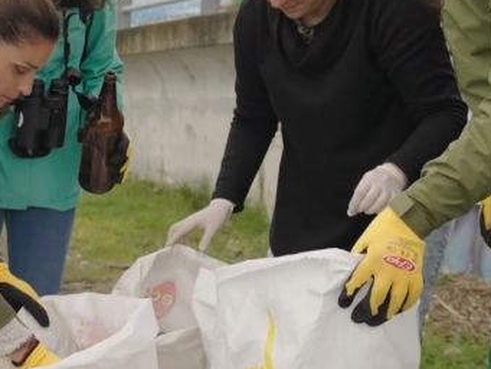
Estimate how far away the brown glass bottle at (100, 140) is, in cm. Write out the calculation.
Opposite edges: (108, 72), (101, 194)
True size ≈ 36.0 cm
Apparent size = √((108 − 101)² + (194 − 72)²) = 122 px
Focal length ≈ 1170 px
Distance = focal length × true size / apparent size = 1170 × 36.0 / 122 = 345.2 cm
